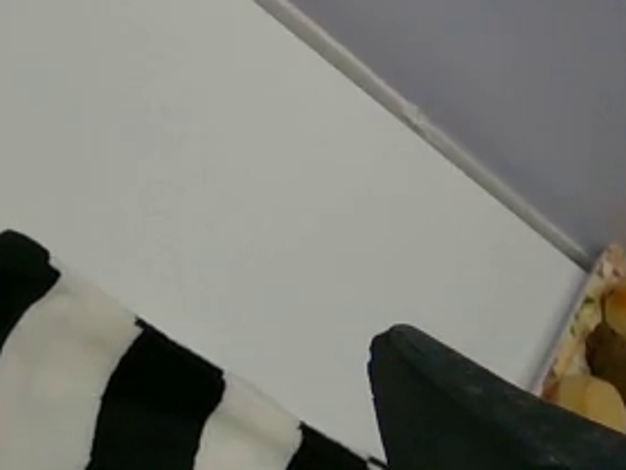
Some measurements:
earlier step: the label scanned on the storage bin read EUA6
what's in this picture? a tilted view of a plain white surface with black and white striped fabric at the lower left, a dark gripper finger at the bottom, and part of a colorful patterned item at the right edge.
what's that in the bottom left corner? black and white striped fabric
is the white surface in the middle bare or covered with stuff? the middle of it is bare.
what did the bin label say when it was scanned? it read EUA6
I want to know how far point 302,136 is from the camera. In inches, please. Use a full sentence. The scene depth at point 302,136 is 23.6in.
